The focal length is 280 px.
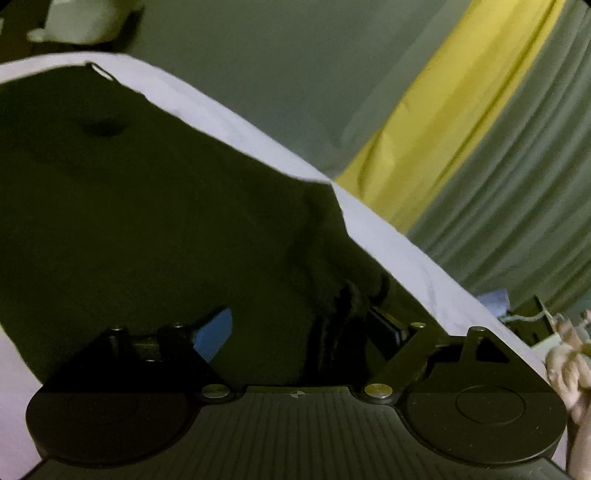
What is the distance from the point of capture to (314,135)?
947 mm

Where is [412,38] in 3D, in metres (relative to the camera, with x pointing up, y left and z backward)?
(0.694, -0.394, -0.685)

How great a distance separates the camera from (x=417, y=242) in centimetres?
112.2

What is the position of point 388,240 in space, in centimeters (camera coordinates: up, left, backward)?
(0.5, -13.3, -38.6)

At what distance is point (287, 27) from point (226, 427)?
1104 mm

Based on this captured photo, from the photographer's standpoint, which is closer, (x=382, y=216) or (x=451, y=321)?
(x=451, y=321)

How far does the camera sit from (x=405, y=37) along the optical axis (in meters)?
0.692

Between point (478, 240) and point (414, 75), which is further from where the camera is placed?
point (478, 240)

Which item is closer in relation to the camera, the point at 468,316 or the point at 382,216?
the point at 468,316

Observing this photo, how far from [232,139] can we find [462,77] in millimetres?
849

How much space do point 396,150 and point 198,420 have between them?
0.968m

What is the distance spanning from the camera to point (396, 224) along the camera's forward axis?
1.067 m

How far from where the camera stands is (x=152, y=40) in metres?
0.901

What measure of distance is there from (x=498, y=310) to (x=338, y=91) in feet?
4.111

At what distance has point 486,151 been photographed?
2.802 ft

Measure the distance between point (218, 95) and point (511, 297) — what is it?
176.5cm

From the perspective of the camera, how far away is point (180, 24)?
845 mm

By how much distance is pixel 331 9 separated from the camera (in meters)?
0.712

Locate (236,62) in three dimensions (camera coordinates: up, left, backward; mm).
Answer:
(703, 230, -893)

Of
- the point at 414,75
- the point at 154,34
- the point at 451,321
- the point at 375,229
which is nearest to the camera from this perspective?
the point at 451,321

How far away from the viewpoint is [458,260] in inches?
44.77

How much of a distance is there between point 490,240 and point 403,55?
2.852ft

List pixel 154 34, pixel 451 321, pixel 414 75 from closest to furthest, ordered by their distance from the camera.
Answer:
pixel 451 321 → pixel 414 75 → pixel 154 34
